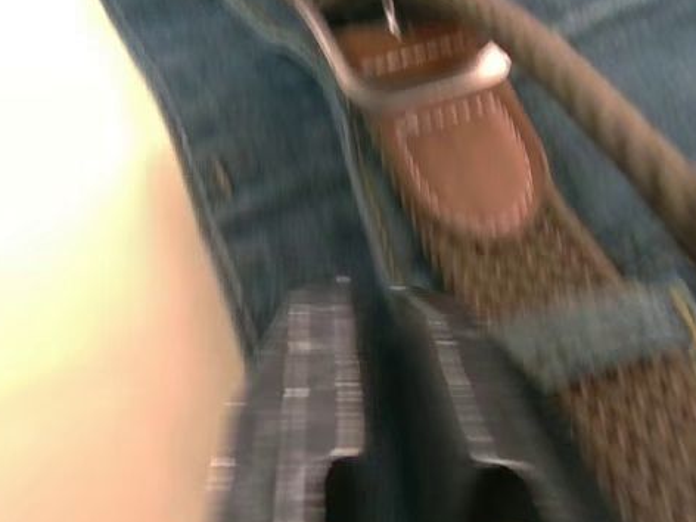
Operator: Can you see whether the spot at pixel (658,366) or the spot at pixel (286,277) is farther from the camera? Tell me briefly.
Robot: The spot at pixel (286,277).
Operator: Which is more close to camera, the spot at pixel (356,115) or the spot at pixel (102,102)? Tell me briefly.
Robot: The spot at pixel (356,115), it seems.
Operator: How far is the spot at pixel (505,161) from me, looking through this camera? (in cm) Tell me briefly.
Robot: 10.8 centimeters.
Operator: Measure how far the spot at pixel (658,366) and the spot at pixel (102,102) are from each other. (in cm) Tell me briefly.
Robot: Approximately 13.2 centimeters.
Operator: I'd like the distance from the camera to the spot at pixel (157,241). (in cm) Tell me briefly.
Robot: 12.3 centimeters or so.
